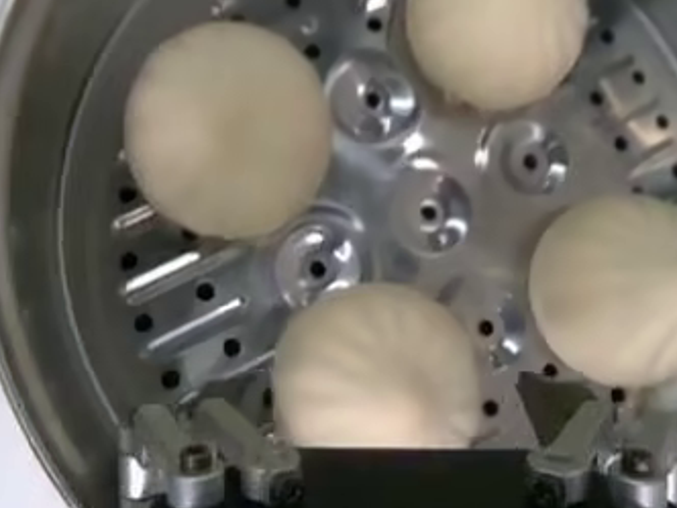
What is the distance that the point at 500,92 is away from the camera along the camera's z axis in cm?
25.2

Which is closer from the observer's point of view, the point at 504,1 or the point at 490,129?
the point at 504,1

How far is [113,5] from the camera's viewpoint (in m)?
0.239

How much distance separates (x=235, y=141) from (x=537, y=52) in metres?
0.117

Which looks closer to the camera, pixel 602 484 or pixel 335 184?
pixel 602 484

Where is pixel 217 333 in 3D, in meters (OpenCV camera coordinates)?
(-0.044, 0.029, 0.249)

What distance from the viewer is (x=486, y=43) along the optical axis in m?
0.242

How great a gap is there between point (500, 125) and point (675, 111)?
84mm

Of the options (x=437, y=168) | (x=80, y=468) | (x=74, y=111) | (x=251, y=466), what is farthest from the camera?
(x=437, y=168)

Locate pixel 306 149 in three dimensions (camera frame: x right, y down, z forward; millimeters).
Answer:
(-11, -35, 225)

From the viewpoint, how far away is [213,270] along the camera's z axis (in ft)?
0.820

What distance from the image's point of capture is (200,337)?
248 millimetres

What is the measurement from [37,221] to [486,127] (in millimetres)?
172

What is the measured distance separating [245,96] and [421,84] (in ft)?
0.280

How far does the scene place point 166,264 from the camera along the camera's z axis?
0.248 metres

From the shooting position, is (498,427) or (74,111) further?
(498,427)

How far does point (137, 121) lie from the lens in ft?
0.716

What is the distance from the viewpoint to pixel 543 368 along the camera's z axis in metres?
0.267

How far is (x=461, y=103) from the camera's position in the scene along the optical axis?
0.270 meters

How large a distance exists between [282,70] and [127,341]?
110 mm

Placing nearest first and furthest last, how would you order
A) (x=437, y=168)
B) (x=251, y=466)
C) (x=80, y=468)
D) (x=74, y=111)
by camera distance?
(x=251, y=466) → (x=80, y=468) → (x=74, y=111) → (x=437, y=168)

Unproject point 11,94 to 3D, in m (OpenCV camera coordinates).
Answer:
(-0.091, -0.044, 0.187)

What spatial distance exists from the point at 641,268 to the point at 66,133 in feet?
0.681
